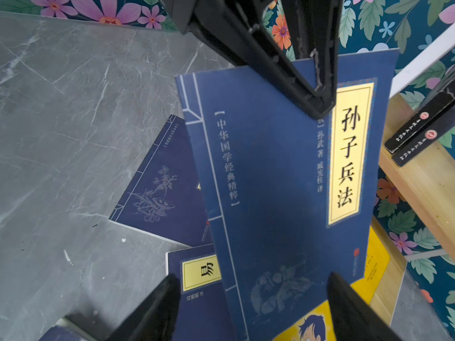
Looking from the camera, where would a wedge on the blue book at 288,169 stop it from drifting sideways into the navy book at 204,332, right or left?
left
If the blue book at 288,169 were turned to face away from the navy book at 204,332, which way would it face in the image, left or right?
right
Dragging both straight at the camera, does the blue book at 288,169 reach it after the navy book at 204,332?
no
